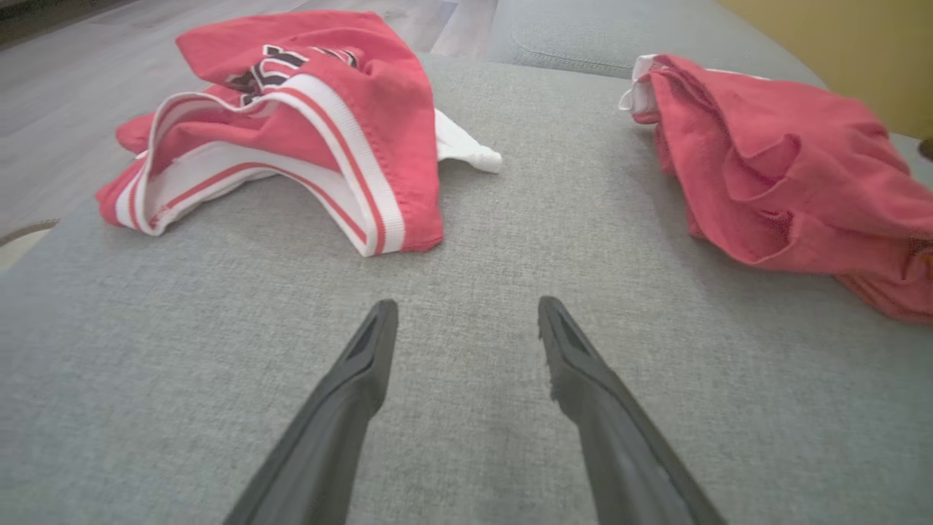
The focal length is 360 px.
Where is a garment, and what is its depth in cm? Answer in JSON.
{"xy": [315, 111], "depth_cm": 14.2}
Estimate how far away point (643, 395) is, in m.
0.133
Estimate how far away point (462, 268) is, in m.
0.163
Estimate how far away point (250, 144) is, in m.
0.148
